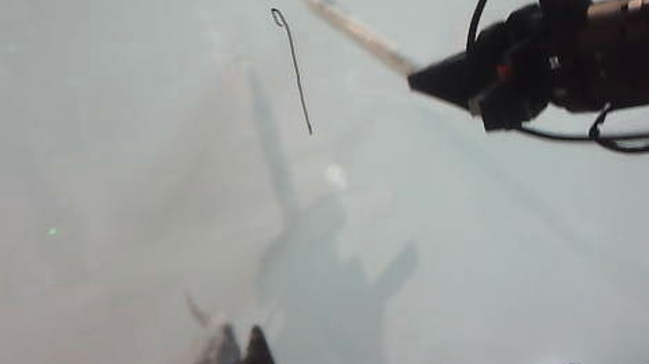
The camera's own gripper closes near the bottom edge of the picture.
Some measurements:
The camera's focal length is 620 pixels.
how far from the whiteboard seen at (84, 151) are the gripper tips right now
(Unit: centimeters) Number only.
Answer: 42.8
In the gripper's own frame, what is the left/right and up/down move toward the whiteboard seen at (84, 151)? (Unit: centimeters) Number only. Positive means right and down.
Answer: -16.3, 19.5
